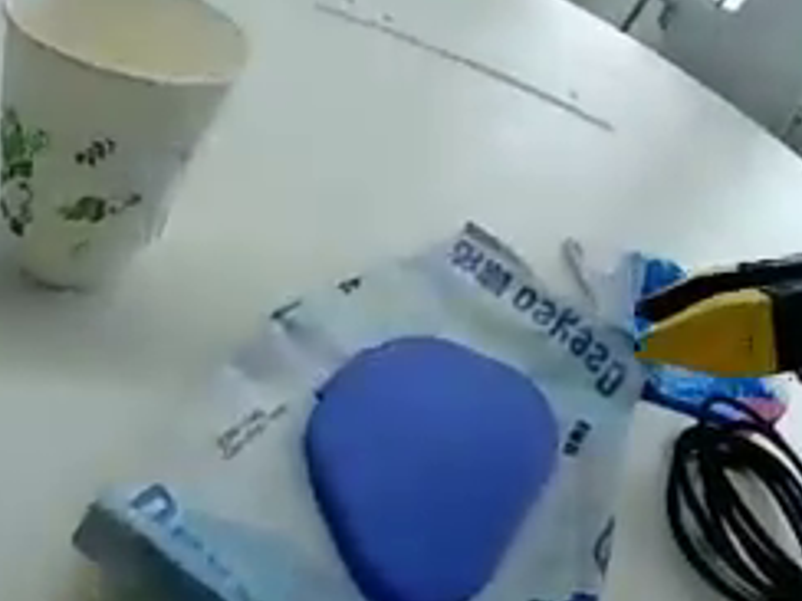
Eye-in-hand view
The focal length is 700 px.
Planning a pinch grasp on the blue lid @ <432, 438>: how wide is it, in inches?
2.7 in.

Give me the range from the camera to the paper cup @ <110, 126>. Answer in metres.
0.151 m.

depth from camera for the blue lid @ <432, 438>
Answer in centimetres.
20.5 cm.

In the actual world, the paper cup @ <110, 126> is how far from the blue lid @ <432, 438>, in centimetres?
12.5 cm.

